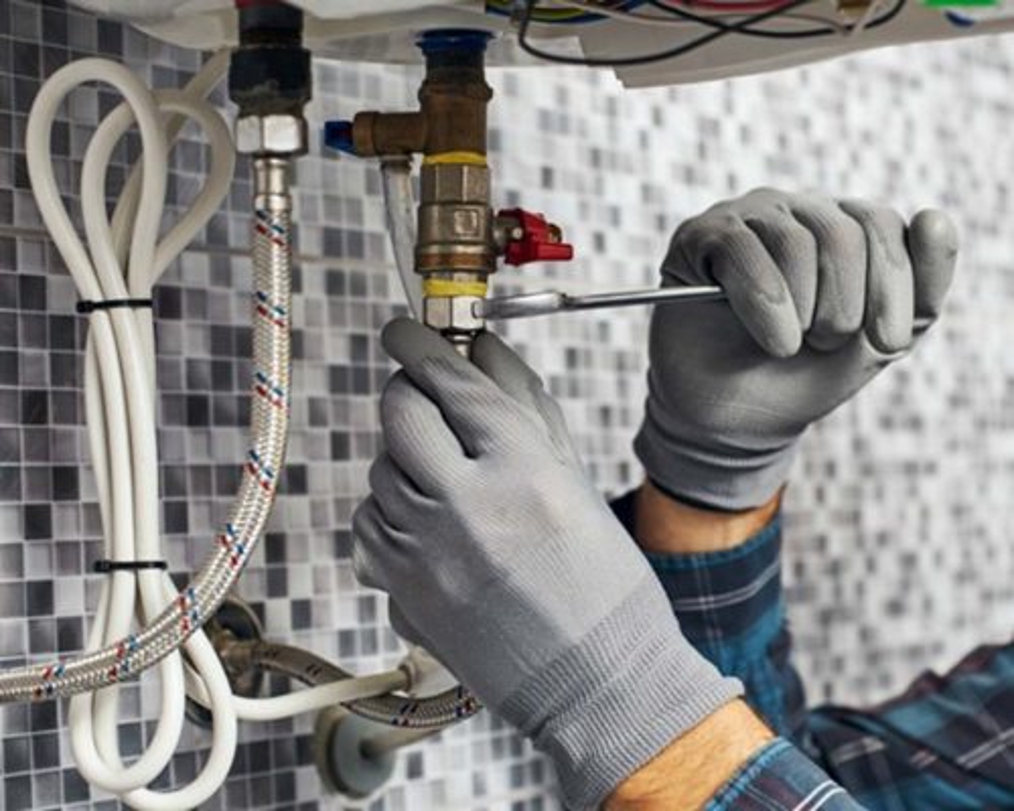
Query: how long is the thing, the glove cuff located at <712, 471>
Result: 0.08 m
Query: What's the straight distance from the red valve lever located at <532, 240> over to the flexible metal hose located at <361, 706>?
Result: 0.27 m
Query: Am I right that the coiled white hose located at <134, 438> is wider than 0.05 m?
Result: yes
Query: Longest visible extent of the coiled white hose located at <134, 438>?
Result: 0.37 m
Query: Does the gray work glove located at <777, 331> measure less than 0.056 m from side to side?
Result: no
